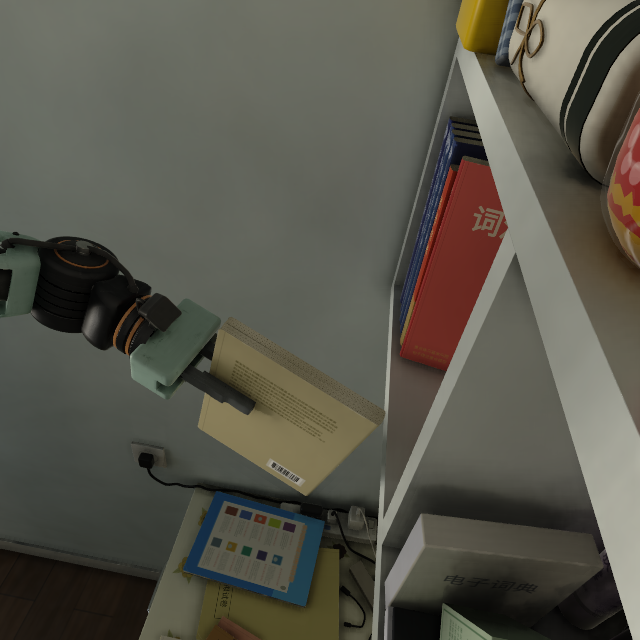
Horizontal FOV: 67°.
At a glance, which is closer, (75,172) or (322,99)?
(322,99)

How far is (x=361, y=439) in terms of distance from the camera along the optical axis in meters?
0.427

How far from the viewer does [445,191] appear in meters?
0.529

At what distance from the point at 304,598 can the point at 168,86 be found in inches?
40.55

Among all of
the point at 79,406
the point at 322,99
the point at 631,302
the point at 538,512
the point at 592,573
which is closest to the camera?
the point at 631,302

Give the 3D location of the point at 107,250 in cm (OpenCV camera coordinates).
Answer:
(-22.1, -7.2, 50.2)

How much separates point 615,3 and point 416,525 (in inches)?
12.90

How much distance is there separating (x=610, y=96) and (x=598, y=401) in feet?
0.473

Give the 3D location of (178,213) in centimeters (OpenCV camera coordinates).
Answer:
(-22.2, -16.7, 76.0)

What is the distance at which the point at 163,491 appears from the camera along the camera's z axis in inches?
53.26

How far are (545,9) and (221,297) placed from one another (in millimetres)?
662

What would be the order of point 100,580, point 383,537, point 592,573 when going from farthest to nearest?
point 100,580 > point 383,537 > point 592,573

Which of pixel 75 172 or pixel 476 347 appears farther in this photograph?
pixel 75 172

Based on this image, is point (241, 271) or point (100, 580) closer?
point (241, 271)

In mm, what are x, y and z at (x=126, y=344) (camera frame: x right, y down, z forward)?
(-185, 23, 463)

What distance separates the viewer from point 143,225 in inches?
30.87

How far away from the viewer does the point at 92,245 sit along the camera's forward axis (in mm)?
477

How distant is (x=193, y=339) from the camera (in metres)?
0.470

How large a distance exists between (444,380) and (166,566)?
1.052 metres

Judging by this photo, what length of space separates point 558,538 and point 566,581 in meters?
0.035

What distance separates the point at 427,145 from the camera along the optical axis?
637 millimetres

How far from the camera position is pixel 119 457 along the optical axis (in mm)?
1268

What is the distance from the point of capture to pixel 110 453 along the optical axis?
1261 millimetres
